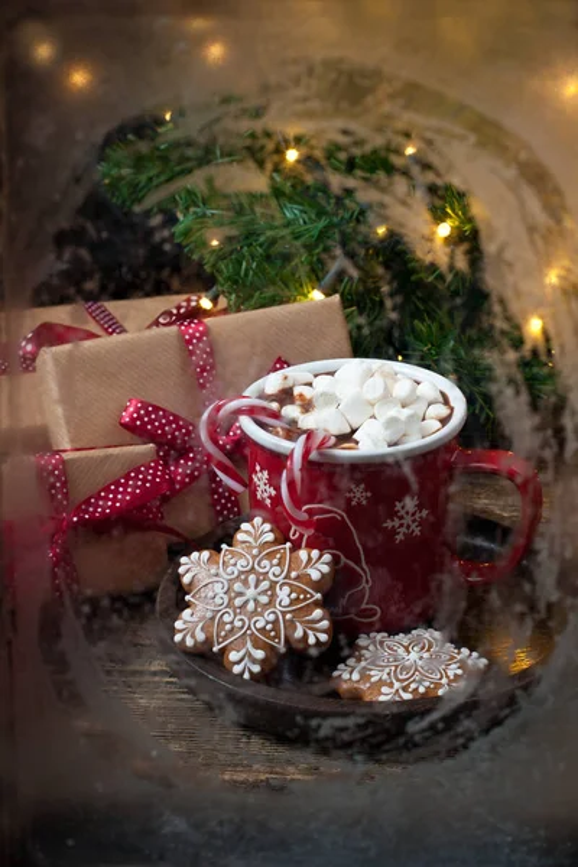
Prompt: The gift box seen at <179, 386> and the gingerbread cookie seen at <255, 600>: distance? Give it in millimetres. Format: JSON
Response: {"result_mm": 99}

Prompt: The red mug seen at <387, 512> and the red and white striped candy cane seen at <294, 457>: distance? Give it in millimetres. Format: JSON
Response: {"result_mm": 41}

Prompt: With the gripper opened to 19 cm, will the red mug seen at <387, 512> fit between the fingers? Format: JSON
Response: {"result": true}

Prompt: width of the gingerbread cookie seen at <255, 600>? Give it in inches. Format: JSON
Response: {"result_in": 2.4}

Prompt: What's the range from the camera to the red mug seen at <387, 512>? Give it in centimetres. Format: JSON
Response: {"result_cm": 53.7}

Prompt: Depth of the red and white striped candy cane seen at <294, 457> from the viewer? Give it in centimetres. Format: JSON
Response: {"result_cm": 53.9}

